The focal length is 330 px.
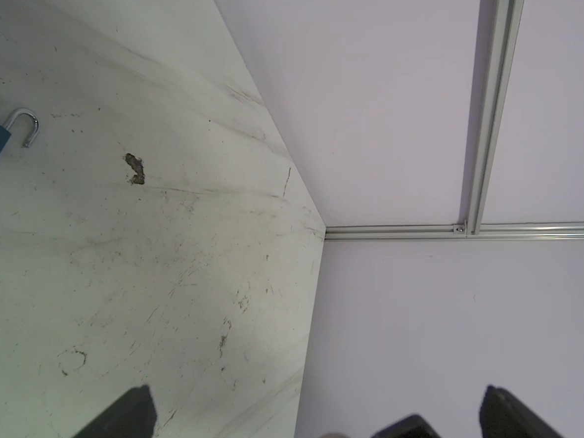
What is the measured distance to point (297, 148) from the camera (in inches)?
28.33

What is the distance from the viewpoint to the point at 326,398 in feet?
2.538

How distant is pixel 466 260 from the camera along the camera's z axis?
0.797 m

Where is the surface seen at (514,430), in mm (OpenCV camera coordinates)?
(54, 48, 77)

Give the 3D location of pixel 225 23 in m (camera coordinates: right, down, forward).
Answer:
(-0.099, -0.280, 0.524)

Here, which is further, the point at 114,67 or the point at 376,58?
the point at 376,58

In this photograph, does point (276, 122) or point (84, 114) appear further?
point (276, 122)

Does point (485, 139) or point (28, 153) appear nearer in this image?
point (28, 153)

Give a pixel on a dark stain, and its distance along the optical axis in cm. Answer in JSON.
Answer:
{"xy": [135, 168], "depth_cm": 35.5}

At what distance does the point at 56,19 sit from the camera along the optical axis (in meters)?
0.288

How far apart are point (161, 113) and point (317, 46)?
0.270m

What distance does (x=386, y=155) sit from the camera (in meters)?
0.686

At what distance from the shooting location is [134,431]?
9.0cm

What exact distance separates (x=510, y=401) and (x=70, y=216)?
32.3 centimetres

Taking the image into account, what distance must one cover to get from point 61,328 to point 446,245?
803 mm

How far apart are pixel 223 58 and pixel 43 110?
278 millimetres

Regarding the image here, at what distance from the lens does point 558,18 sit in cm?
40.0

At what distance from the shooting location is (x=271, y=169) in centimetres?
62.9
